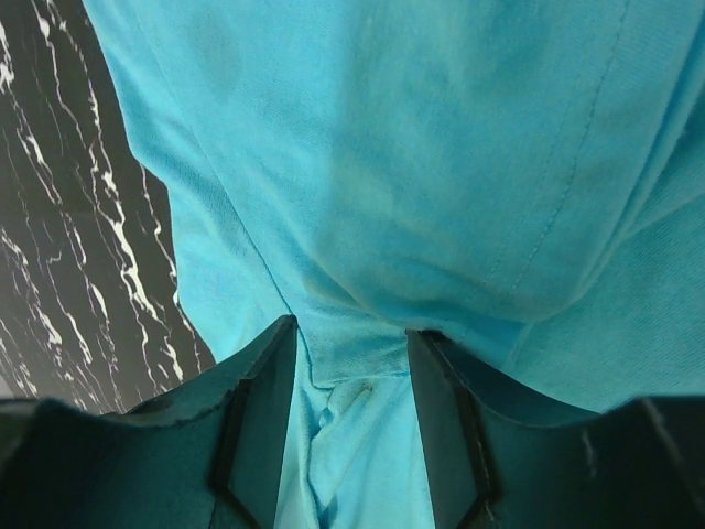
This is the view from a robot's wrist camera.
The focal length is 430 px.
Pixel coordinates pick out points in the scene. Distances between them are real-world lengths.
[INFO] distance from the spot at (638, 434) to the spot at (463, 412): 4.5 cm.
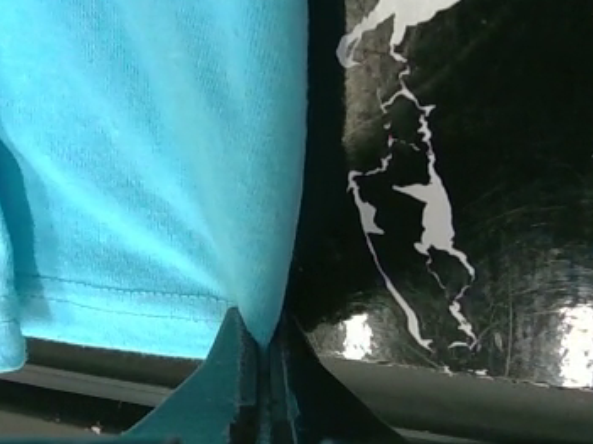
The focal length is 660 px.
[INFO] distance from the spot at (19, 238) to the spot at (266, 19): 8.4 cm.
